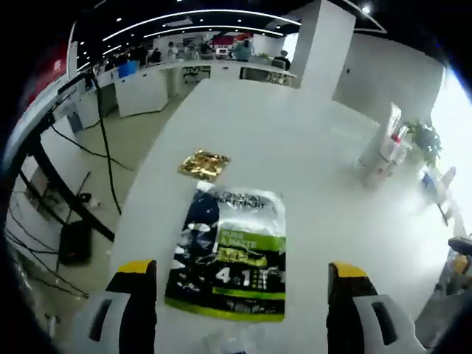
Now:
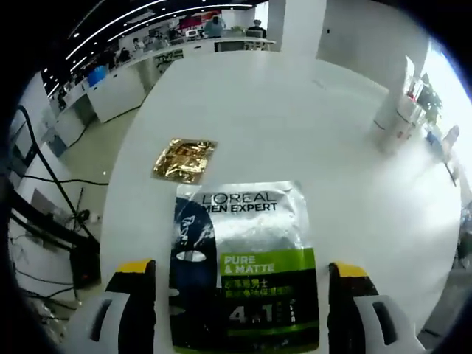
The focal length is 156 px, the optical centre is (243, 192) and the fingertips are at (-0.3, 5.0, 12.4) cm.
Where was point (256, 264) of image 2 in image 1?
[243, 240]
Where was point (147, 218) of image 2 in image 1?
[169, 198]
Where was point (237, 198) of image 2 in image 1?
[238, 196]
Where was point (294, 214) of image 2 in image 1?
[275, 214]
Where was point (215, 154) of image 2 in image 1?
[228, 166]
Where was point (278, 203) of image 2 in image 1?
[266, 204]
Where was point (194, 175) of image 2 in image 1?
[211, 176]
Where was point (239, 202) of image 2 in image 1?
[239, 199]
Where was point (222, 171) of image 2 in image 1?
[232, 178]
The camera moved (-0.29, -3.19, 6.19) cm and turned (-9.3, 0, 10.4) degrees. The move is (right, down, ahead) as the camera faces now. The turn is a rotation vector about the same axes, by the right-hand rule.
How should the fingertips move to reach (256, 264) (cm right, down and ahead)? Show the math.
Match in image 1: (243, 240)
Lens distortion: too large to triangulate
Depth ~ 11.4 cm
Right of the camera ~ 1.0 cm
Down from the camera ~ 5.7 cm
From the fingertips = (right, down, depth) - fingertips = (1.0, 5.7, 11.4) - (-0.3, 5.0, 12.4) = (1.3, 0.7, -1.0) cm
Is that point where the fingertips would close? yes
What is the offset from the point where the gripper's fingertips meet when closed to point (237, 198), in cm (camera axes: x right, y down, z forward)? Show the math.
Match in image 1: (238, 196)
Lens distortion: small
Without the rotation = (238, 196) rotated by (9.3, 0, -10.4) degrees = (236, 172)
Shift in y = 172 - 198 = -26 px
Pixels from centre = 172 - 192 = -20 px
Depth = (focal length * move down - pixels from centre * move ahead) / shift = (156 * (-3.19) - (-20) * 6.19) / (-26) = (-497.64 - (-123.8)) / (-26) = -373.84 / (-26) = 14.4 cm
Right of the camera = (x - centre x) * depth / focal length = (237 - 243) * 14.4 / 156 = -0.6 cm
Down from the camera = (y - centre y) * depth / focal length = (198 - 192) * 14.4 / 156 = 0.6 cm
From the fingertips = (right, down, depth) - fingertips = (-0.6, 0.6, 14.4) - (-0.3, 5.0, 12.4) = (-0.3, -4.4, 2.0) cm
Is that point where the fingertips would close? no
